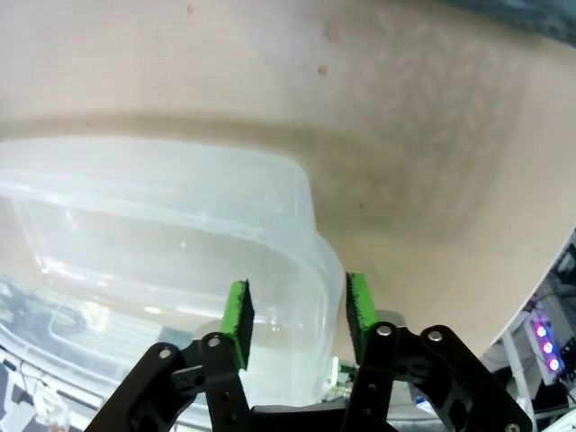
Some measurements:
How much distance lies between the surface at [353, 202] and the surface at [116, 250], point to point?
Answer: Just about 0.187 m.
Checking: how far is the surface at [559, 145] from my camera right now?
Answer: Depth: 0.153 m.
For this image, determine the depth of the surface at [237, 239].
Answer: 0.217 m.
The surface at [237, 239] is how far from the surface at [321, 244]?
Answer: Estimated: 0.057 m.
What's the depth to the surface at [116, 250]?
Answer: Close to 0.239 m.
Checking: how far is the surface at [353, 202] from my camera right now?
Answer: Estimated at 0.199 m.
